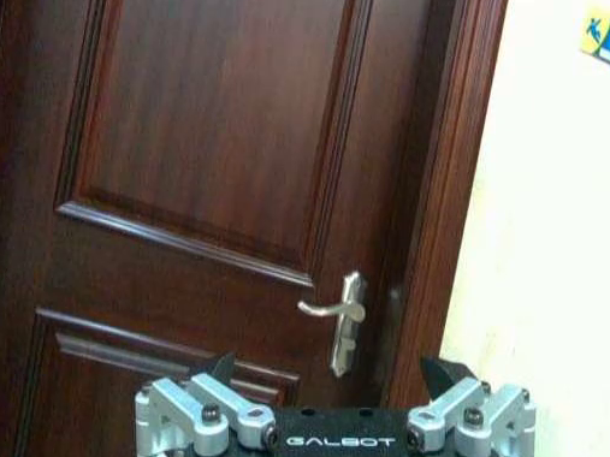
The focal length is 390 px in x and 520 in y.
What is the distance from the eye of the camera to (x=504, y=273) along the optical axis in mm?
660

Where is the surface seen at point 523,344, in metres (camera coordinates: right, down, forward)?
(0.382, 0.152, 0.672)

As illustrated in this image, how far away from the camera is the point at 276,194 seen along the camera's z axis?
0.691 m

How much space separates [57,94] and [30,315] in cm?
27.1

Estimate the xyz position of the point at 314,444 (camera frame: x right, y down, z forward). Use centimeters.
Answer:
(0.3, 5.6, 13.4)

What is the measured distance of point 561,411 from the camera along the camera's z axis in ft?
2.268

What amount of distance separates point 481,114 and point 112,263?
627mm

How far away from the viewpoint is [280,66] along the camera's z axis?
0.686m

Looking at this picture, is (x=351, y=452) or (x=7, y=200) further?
(x=7, y=200)

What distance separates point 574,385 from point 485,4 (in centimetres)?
52.6

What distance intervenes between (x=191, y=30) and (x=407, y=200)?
1.395 ft

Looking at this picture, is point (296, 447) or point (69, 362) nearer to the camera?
point (296, 447)

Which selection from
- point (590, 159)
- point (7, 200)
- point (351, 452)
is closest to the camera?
point (351, 452)

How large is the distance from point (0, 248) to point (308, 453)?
68.9 cm

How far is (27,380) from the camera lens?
24.92 inches

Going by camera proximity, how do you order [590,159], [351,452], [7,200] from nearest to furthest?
1. [351,452]
2. [7,200]
3. [590,159]

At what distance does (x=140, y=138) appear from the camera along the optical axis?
2.137 feet

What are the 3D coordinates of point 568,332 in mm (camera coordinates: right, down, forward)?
(470, 140, 686)

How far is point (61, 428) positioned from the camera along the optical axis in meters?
0.645

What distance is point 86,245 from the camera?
0.640 meters

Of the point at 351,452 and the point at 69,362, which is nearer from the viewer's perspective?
the point at 351,452

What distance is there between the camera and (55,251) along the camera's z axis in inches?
24.93

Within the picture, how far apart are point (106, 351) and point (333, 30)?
0.570 meters
